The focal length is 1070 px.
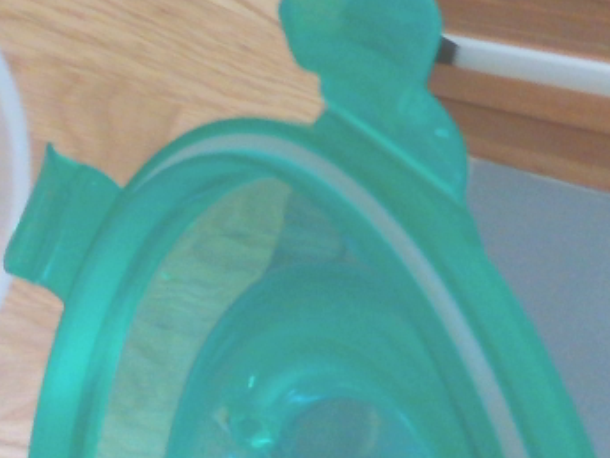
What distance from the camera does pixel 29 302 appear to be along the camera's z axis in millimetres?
488

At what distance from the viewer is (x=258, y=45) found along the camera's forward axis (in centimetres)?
52.4

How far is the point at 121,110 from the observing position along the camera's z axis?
471 mm

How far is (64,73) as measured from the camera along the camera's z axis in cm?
43.9

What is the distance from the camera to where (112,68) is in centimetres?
45.9
